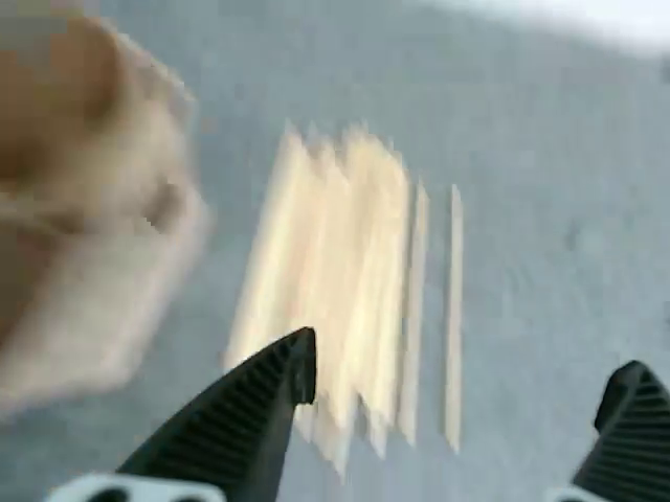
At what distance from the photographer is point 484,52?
1.259ft

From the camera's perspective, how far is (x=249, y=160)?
1.082 feet

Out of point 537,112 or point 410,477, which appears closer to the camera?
point 410,477

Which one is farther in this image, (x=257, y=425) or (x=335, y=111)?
(x=335, y=111)

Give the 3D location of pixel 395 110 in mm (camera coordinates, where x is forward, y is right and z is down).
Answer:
(359, 36, -107)

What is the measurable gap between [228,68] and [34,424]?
0.260m

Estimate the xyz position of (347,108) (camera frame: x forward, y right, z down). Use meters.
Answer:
(0.352, 0.000, -0.107)

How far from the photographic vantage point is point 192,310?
30.3cm

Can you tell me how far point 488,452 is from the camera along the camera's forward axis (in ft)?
1.077

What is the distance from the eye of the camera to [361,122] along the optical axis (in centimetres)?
35.2

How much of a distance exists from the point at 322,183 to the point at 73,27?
19.6cm

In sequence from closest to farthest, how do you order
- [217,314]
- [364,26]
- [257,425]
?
1. [257,425]
2. [217,314]
3. [364,26]

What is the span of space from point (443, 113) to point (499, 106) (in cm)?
4.9

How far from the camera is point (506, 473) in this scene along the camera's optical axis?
32.9cm

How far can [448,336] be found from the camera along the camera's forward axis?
336mm

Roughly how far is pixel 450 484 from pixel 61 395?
253 millimetres

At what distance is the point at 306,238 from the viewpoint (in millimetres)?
327

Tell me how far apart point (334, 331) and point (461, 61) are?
236mm

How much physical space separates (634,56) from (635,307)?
0.221 meters

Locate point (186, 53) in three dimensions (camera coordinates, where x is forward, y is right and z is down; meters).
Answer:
(0.337, -0.114, -0.140)

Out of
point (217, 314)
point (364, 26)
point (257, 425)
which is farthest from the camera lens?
point (364, 26)

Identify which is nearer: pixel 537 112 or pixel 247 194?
pixel 247 194

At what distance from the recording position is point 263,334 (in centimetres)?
30.8
